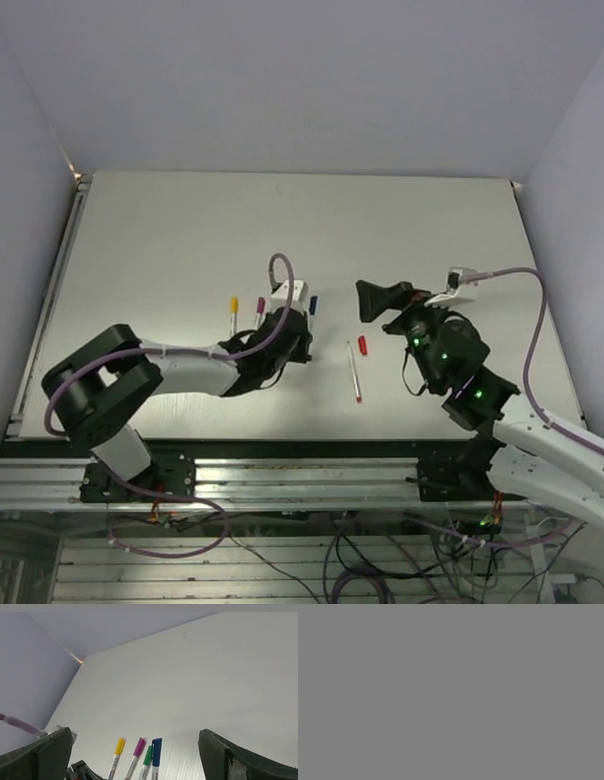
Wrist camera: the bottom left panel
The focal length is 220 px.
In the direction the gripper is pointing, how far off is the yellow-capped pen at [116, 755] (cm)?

14.3 cm

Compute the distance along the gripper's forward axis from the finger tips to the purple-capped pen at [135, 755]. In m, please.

0.127 m

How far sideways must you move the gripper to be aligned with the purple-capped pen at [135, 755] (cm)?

left by 1.5 cm

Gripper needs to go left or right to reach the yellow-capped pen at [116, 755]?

left

